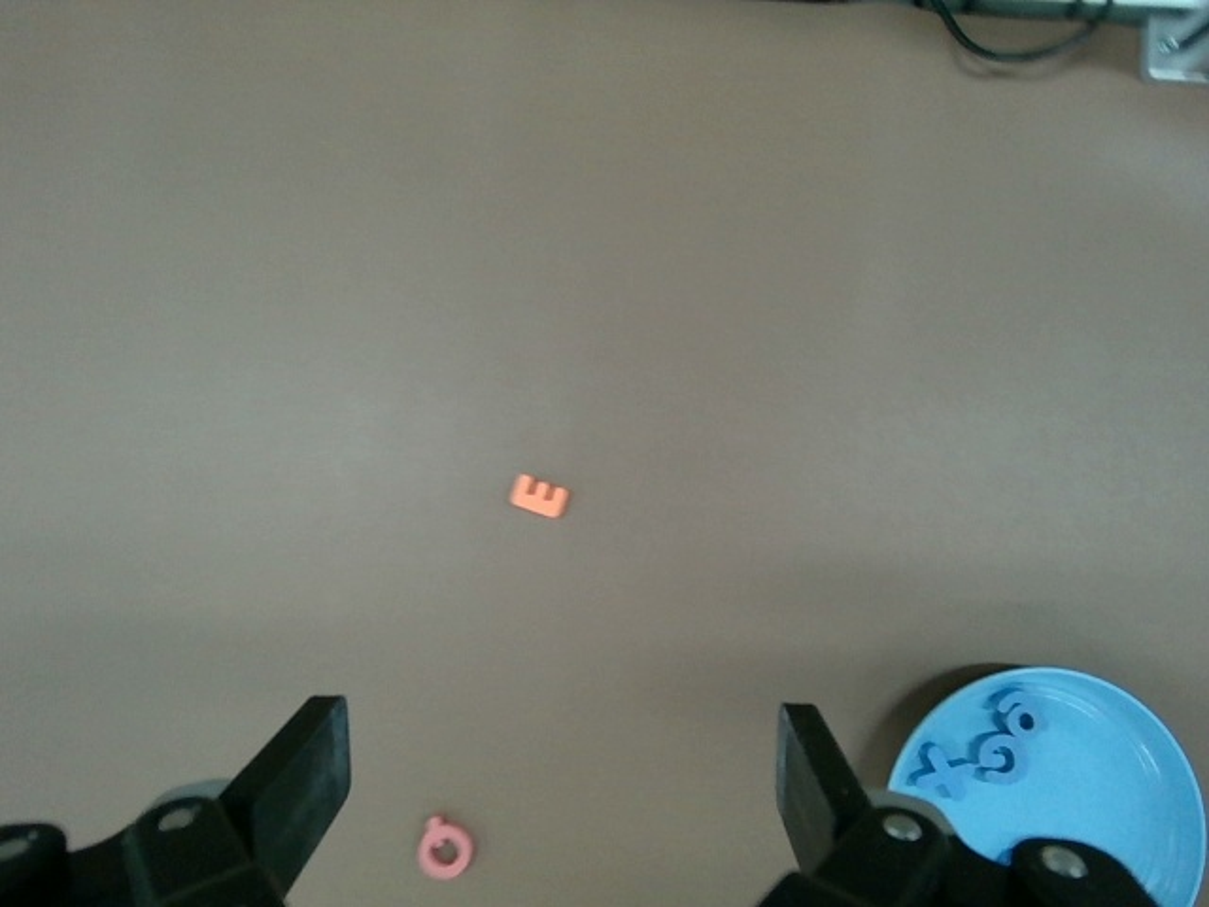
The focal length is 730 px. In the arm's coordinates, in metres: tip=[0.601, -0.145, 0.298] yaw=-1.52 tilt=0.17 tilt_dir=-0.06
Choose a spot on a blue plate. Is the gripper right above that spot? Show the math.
Blue plate: at (1034, 751)
Where the gripper would land: (587, 597)
Gap right in the picture: about 0.284 m
Gap up in the picture: about -0.105 m
Picture right, in the arm's axes = (cos(yaw), sin(yaw)) = (cos(-1.52), sin(-1.52)) = (0.051, -0.999)
Picture up, in the arm's axes = (-sin(yaw), cos(yaw)) = (0.999, 0.051)
Move = gap right * picture right + gap up * picture up = 0.284 * (0.051, -0.999) + (-0.105) * (0.999, 0.051) = (-0.090, -0.289) m
Target = tip + move = (0.601, -0.145) + (-0.090, -0.289) = (0.511, -0.434) m
Distance to move = sqrt((-0.090)^2 + (-0.289)^2) = 0.303 m
Lined up (within 0.02 m)? 0.303 >= 0.02, so no
